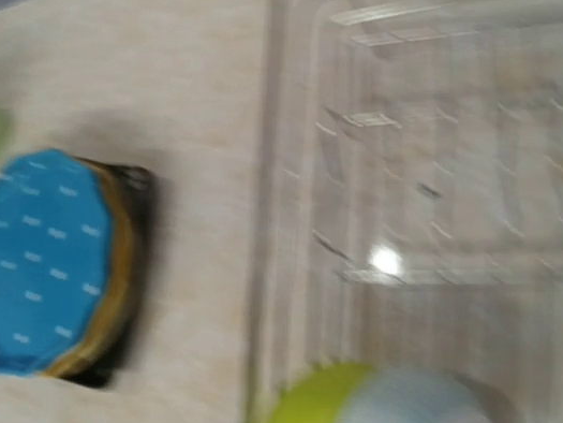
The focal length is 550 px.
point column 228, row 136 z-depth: 45.0 centimetres
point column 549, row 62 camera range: 34.9 centimetres
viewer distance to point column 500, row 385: 32.2 centimetres
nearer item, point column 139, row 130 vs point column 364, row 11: point column 364, row 11
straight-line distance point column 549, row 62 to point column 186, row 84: 30.3 centimetres
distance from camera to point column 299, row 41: 44.1 centimetres
